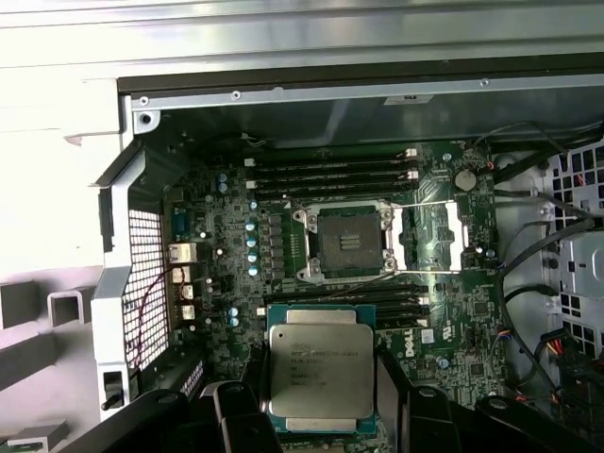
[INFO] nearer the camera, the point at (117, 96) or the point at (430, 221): the point at (117, 96)
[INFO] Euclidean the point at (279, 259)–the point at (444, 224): 0.158 m
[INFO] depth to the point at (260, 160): 0.347 m
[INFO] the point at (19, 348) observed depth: 0.317 m
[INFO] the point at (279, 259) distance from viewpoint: 0.346 m
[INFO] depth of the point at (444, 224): 0.352 m
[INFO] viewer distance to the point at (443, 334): 0.355 m
